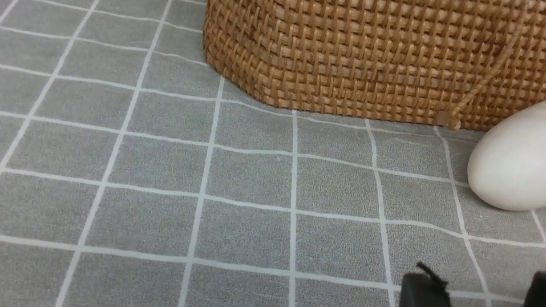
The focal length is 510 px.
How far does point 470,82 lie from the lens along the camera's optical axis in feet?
1.063

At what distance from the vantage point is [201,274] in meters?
0.231

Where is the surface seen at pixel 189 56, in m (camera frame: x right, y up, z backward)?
(-0.056, 0.065, -0.350)

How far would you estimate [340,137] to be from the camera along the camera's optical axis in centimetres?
32.0

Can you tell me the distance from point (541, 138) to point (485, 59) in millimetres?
62

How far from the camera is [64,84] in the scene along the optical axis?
0.307 metres

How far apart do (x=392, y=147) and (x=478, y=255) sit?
3.35 inches

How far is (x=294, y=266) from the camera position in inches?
9.59

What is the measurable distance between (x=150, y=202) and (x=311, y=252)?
0.275 feet

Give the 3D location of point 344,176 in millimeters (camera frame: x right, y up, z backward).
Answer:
(41, -13, -296)

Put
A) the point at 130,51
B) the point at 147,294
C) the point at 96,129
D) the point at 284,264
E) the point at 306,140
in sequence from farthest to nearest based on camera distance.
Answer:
the point at 130,51 → the point at 306,140 → the point at 96,129 → the point at 284,264 → the point at 147,294

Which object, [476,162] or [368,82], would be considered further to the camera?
[368,82]

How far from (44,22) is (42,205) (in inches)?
6.23

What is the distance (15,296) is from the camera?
0.681 ft

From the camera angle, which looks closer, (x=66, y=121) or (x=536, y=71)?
(x=66, y=121)

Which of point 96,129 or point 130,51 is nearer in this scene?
point 96,129

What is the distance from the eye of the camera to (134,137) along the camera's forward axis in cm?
28.6

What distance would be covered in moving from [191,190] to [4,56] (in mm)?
149

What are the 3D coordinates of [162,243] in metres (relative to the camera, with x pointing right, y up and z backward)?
(-0.051, -0.042, -0.239)

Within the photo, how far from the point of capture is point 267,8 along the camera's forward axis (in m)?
0.289

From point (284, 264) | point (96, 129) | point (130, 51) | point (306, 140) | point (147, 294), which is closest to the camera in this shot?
point (147, 294)

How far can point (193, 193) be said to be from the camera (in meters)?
0.265

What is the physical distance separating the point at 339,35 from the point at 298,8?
0.029 metres
